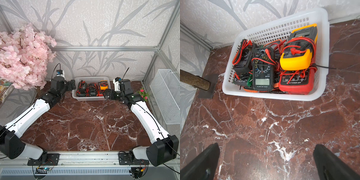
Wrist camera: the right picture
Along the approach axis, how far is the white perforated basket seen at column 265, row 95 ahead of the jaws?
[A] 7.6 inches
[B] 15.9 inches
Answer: A
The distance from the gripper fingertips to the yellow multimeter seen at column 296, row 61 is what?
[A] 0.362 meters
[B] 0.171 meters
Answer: B
